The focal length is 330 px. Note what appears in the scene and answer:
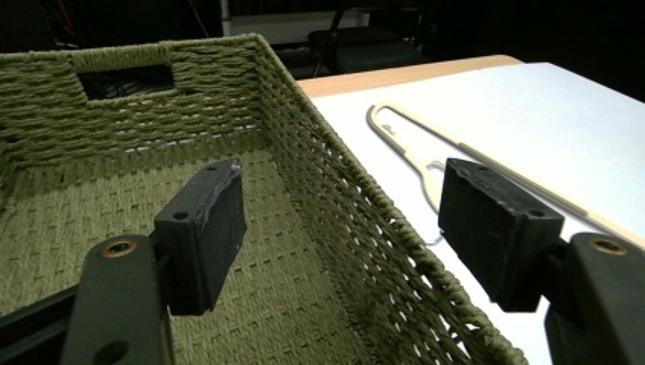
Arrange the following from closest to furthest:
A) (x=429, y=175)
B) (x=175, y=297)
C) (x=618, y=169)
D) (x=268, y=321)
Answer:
(x=175, y=297)
(x=268, y=321)
(x=429, y=175)
(x=618, y=169)

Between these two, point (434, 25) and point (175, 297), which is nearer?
point (175, 297)

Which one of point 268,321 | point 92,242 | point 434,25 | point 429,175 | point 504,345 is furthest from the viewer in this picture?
point 434,25

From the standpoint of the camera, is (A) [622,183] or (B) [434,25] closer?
(A) [622,183]

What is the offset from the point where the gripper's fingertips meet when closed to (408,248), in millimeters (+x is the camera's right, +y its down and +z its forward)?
(30, 23, 40)

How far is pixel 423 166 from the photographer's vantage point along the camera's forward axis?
38.4 centimetres

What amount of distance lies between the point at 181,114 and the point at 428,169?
11.20 inches

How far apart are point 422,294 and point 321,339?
10.6 centimetres

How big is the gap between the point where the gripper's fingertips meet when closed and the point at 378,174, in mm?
262

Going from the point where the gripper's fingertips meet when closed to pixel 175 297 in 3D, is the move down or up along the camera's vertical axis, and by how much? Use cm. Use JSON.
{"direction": "down", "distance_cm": 1.9}

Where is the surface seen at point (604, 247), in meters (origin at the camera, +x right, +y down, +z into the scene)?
(0.057, 0.013, 0.066)

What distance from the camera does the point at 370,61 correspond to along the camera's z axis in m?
1.201

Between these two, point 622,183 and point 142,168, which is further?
point 622,183

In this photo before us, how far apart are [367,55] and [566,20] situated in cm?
64.8

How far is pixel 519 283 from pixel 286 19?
6.535 feet

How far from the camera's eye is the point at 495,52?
4.281 ft

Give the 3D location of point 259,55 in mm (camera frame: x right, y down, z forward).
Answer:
(-66, -132, 342)

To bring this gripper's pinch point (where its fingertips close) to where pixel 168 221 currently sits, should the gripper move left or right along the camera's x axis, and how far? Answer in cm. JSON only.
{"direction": "left", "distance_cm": 4.3}

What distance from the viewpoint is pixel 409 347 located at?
17.1 cm

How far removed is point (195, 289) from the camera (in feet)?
0.247

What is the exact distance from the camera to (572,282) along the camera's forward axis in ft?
0.203

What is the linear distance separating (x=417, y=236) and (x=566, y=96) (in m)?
0.578

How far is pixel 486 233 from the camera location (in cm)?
8.3

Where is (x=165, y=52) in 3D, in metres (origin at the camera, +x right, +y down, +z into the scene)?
(-0.153, -0.127, 0.319)

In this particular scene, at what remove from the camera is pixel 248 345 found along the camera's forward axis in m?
0.221

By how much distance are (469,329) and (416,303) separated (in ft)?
0.108

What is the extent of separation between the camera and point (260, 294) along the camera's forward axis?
250 mm
